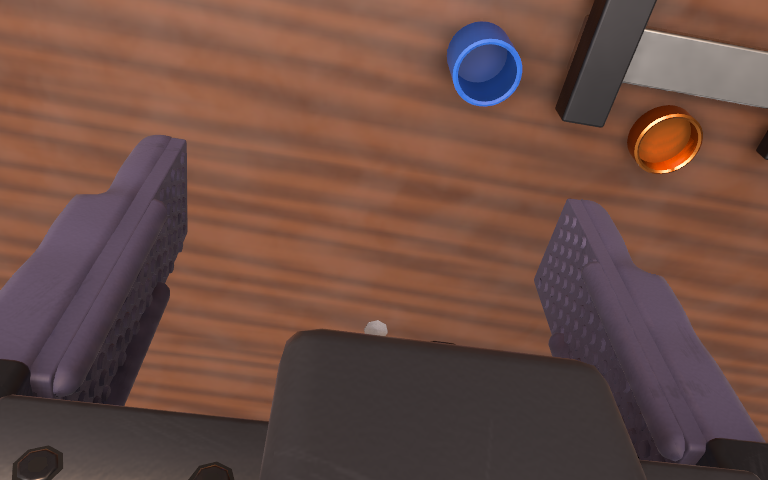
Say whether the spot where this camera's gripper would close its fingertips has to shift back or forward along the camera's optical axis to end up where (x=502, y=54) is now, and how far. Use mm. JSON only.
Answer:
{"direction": "forward", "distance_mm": 216}

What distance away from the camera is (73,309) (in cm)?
9.5

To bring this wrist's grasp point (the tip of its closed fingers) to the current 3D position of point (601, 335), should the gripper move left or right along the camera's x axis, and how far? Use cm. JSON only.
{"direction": "right", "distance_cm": 4.8}

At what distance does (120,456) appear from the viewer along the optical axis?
66mm

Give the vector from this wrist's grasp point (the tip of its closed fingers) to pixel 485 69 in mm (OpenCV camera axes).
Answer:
(66, -100, 222)

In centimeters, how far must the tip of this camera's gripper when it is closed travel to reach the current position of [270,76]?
25.5

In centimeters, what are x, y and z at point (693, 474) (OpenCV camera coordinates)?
(3.9, 3.0, 7.7)

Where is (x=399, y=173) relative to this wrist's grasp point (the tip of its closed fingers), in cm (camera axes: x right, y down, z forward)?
(1.3, -4.0, 26.7)

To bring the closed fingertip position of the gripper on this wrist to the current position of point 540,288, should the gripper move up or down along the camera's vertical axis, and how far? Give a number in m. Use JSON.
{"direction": "down", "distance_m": 0.020}

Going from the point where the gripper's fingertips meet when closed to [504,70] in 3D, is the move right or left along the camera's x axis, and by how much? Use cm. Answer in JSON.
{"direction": "right", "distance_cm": 7.7}

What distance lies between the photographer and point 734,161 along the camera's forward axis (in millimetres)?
424

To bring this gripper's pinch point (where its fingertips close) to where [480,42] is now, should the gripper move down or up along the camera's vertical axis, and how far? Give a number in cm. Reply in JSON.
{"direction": "up", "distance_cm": 10.4}

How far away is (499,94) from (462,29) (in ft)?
0.150

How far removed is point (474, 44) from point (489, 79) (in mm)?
48

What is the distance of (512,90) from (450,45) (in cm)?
4.9

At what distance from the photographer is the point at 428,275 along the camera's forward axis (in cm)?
47.8

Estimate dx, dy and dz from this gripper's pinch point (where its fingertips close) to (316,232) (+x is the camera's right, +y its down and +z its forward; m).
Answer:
(-0.048, 0.001, 0.295)

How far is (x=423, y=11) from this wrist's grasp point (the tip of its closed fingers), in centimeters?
24.3

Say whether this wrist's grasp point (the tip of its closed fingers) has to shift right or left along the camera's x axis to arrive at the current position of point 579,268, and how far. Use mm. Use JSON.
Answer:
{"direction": "right", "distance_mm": 48}

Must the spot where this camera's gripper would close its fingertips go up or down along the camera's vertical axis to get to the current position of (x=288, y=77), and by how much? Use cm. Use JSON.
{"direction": "up", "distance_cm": 9.6}
